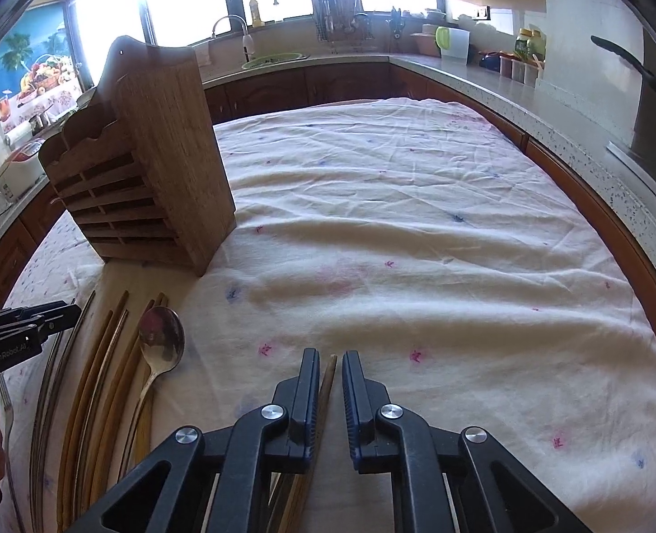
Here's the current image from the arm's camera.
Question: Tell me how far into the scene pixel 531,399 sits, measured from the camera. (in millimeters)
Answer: roughly 97 millimeters

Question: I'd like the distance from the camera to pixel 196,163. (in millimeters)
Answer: roughly 156 millimeters

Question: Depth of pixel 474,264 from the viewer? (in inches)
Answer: roughly 6.2 inches

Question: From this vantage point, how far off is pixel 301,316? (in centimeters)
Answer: roughly 14.7 centimeters

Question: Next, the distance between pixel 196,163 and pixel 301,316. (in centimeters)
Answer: roughly 11.7 centimeters

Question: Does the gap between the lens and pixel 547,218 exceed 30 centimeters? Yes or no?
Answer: no

